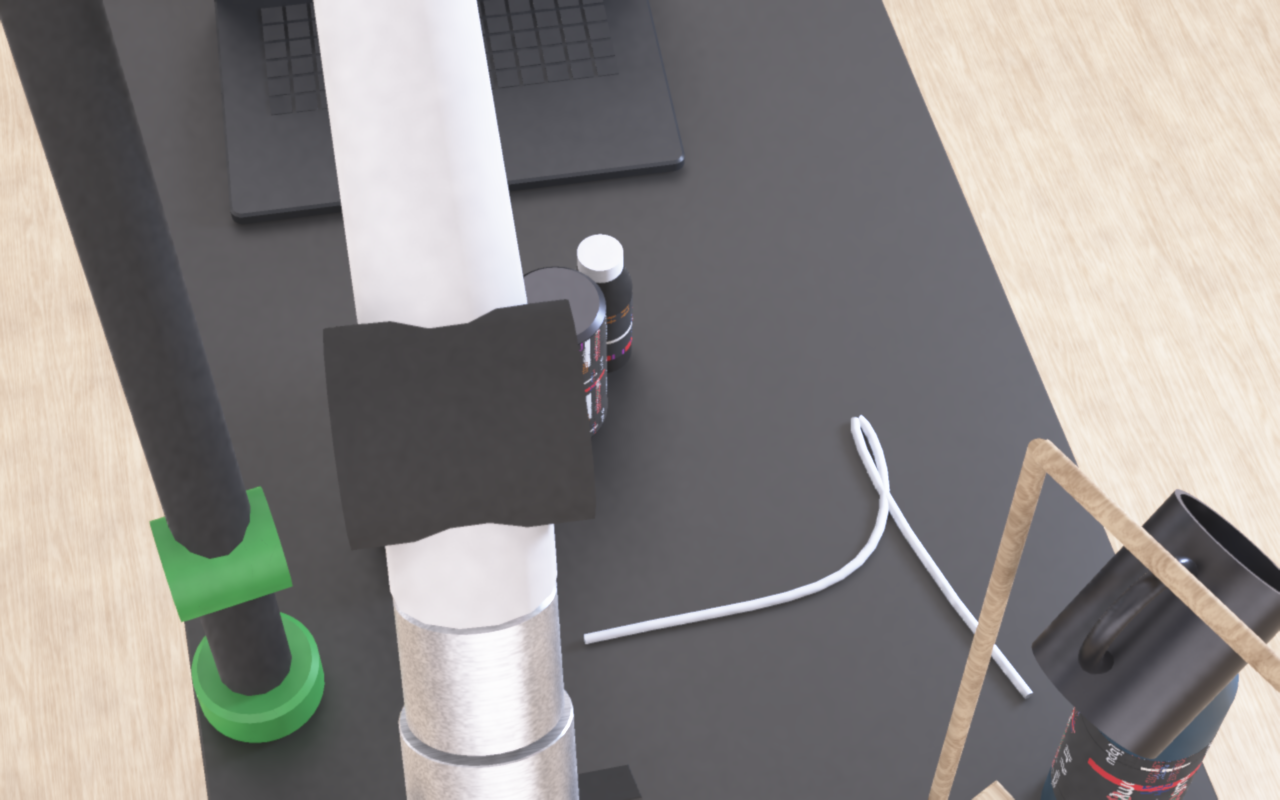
[request] Is the mug at x=1153, y=635 more distant from the camera than 0.57 m? (yes/no)
[reply] yes
[request] Can you tell me which is farther away, pixel x=114, y=12 or pixel x=0, y=746?
[reply] pixel x=0, y=746
[request] Find the distance between pixel x=114, y=12 and pixel x=1199, y=105.
[reply] 1.67 m
[request] Which one is more in the foreground, pixel x=613, y=72 or pixel x=543, y=544?
[reply] pixel x=543, y=544
[request] Give me the range from the camera to pixel x=1118, y=642.
[reply] 0.90 m
[request] Which is farther away in this picture, pixel x=645, y=28 or pixel x=1199, y=105?
[reply] pixel x=1199, y=105
[request] How far apart are pixel x=0, y=746 and the mug at x=1153, y=635 in real space, point to point?
[reply] 1.73 m
